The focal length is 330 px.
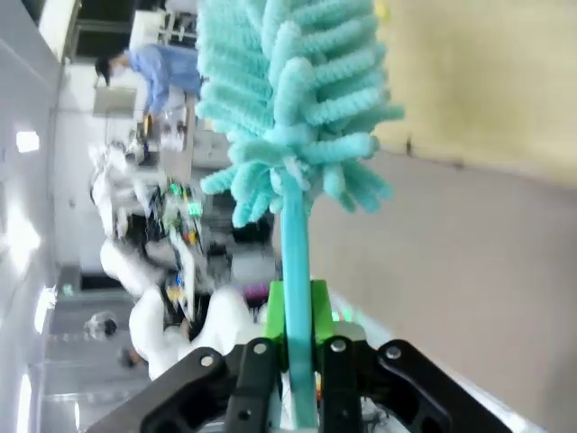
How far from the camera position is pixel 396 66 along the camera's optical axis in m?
0.46

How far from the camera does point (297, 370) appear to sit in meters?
0.11

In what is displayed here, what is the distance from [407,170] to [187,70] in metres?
1.84

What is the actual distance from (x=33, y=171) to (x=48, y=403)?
10.549 feet

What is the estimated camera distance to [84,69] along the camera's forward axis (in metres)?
4.67

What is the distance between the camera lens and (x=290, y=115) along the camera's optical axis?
0.12 metres

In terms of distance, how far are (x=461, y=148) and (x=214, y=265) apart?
2380 mm

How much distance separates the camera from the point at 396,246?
2.211 feet

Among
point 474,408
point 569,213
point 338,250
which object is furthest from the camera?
point 338,250

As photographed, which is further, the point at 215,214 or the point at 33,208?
the point at 33,208

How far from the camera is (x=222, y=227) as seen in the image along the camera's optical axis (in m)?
2.49

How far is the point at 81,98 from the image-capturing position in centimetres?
481.2

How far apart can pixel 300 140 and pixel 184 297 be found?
2.57m

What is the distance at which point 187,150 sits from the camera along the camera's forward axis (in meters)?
2.12

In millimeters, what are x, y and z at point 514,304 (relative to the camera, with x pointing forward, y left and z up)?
(441, -378, -136)

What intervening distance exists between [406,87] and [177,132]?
2056 mm

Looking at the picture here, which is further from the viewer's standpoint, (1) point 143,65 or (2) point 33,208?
(2) point 33,208

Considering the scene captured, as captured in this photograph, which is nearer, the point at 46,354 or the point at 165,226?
the point at 165,226

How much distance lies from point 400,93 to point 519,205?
26.5 centimetres

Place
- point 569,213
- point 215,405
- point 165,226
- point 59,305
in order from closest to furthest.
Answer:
1. point 215,405
2. point 569,213
3. point 165,226
4. point 59,305

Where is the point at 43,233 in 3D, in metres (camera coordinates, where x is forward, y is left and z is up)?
(4.403, 4.092, -0.176)

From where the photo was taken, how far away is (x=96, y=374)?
3.35 m

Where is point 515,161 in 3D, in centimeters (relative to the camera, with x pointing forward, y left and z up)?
(30.8, -26.2, 7.0)
